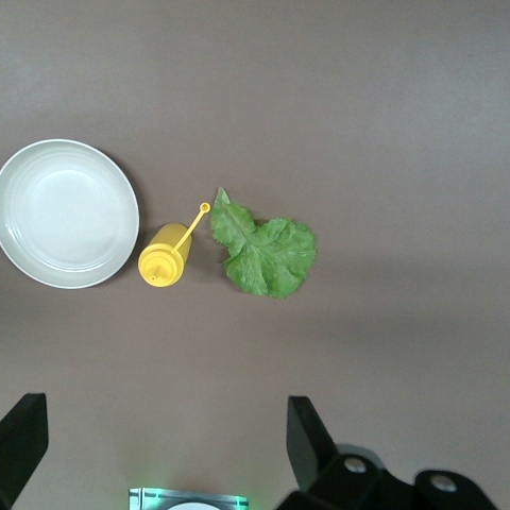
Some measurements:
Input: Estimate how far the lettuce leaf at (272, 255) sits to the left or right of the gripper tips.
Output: 11.3 cm right
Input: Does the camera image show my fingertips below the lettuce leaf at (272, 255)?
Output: Yes
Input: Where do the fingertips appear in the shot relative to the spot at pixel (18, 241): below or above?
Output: Below
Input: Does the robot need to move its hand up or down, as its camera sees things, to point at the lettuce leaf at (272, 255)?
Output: Up
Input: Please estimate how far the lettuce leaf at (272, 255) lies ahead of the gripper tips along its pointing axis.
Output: Around 38.5 cm
